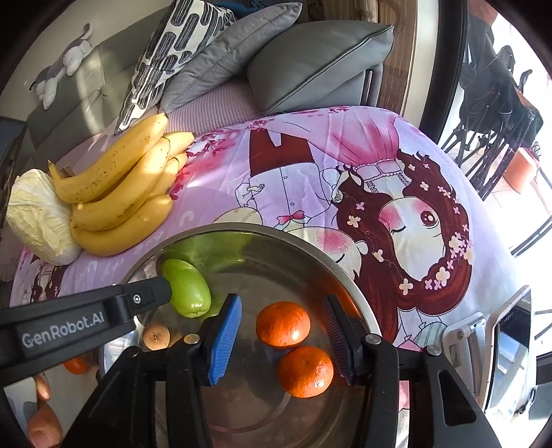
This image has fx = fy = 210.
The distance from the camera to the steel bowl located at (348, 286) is 136 mm.
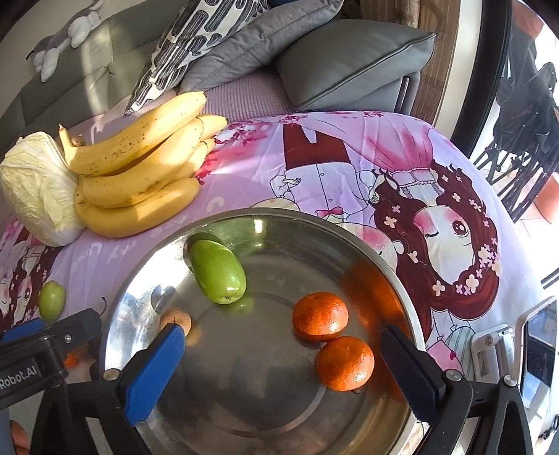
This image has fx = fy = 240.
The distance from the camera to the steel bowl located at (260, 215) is 190 mm.
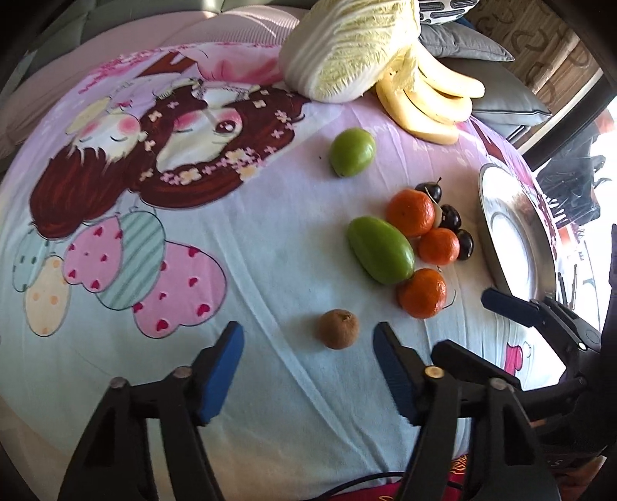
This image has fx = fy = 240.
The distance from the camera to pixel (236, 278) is 146 mm.
